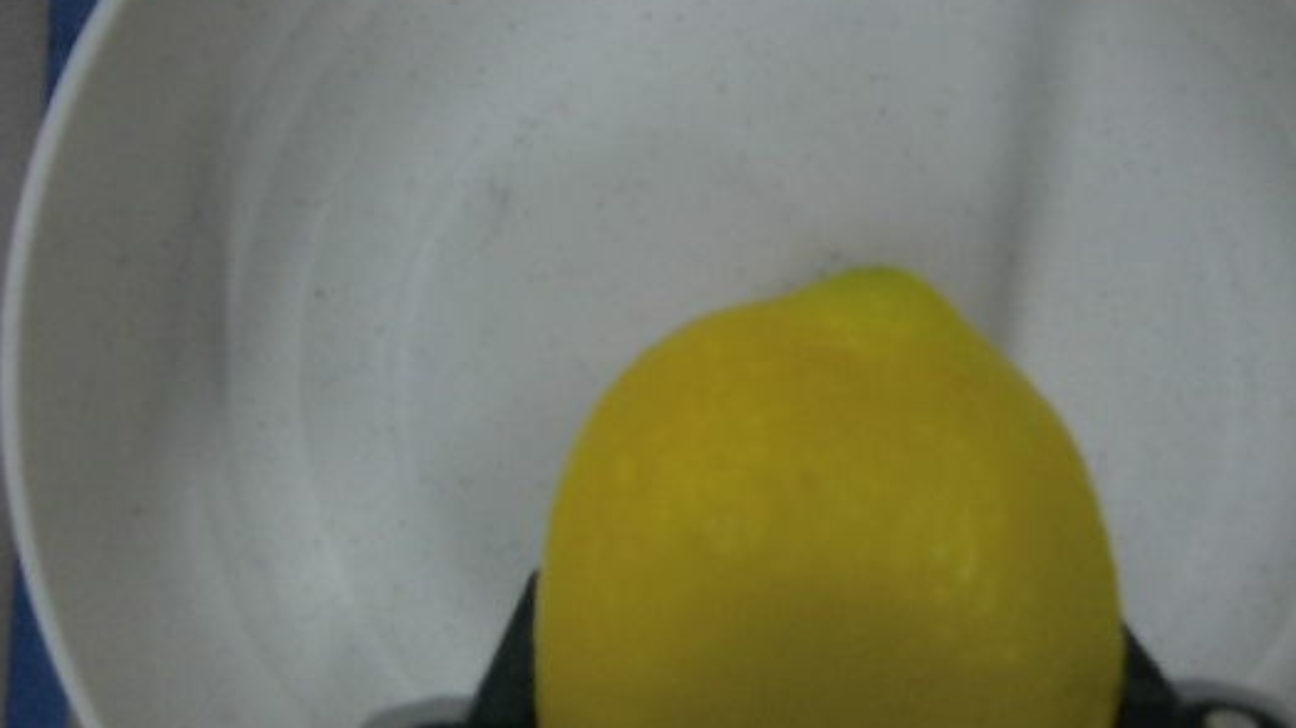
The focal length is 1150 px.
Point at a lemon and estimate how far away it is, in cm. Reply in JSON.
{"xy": [828, 568], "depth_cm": 10.7}
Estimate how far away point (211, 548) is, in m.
0.156
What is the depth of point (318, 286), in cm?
15.5
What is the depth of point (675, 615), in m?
0.108
